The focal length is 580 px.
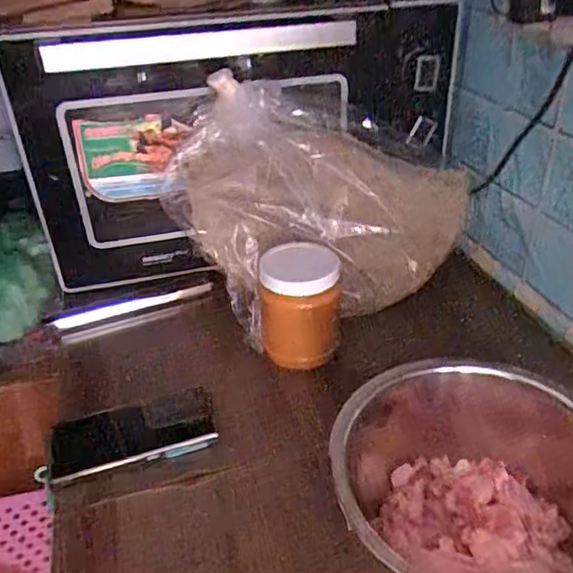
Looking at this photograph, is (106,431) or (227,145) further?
(106,431)

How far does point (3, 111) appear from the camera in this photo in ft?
2.22

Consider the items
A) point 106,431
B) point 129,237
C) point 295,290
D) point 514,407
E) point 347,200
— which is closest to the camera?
point 514,407

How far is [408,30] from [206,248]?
371 mm

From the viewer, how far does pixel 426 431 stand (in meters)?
0.54

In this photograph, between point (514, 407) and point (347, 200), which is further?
point (347, 200)

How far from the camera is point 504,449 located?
0.54 m

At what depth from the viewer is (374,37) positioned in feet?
2.34

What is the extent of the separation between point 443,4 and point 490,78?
11.2cm

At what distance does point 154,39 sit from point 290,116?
167 millimetres

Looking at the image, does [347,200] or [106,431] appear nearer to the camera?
[347,200]

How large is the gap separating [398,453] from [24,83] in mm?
572

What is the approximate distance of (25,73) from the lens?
2.075 feet

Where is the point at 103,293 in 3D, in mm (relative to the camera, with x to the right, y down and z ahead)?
(-269, 10, 848)

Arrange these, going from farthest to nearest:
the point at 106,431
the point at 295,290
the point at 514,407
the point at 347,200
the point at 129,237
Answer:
the point at 106,431
the point at 129,237
the point at 347,200
the point at 295,290
the point at 514,407

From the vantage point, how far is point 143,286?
837mm

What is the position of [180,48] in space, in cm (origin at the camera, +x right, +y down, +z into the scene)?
(-11.6, -26.0, 63.2)

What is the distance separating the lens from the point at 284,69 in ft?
2.25

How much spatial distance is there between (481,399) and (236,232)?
1.124 ft

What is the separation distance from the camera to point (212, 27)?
64.5 cm

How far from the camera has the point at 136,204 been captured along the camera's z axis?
0.76m

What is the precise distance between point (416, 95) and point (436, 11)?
0.334 ft

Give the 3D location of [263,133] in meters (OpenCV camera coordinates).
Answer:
(-0.026, -0.173, 0.650)
